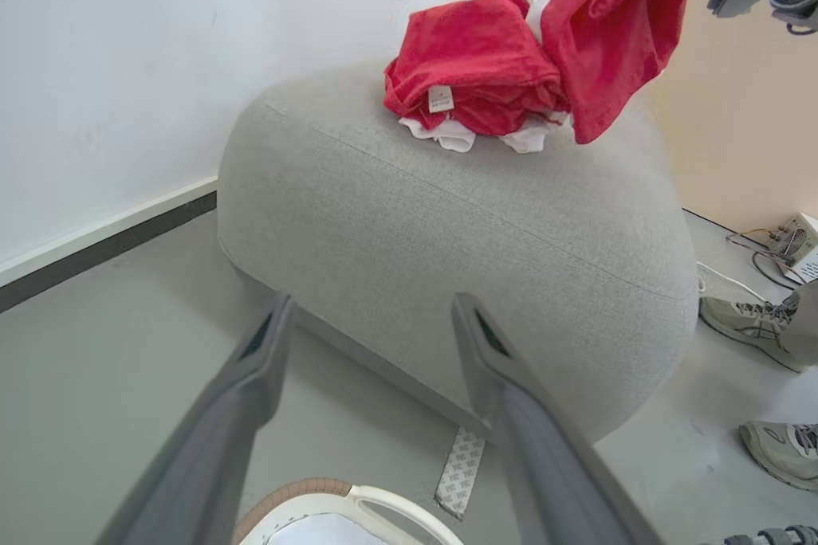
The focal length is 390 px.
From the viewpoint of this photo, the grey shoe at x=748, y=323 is 86 centimeters away.
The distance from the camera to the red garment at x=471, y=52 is 37 centimeters.
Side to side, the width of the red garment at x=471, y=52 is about 15 centimeters.
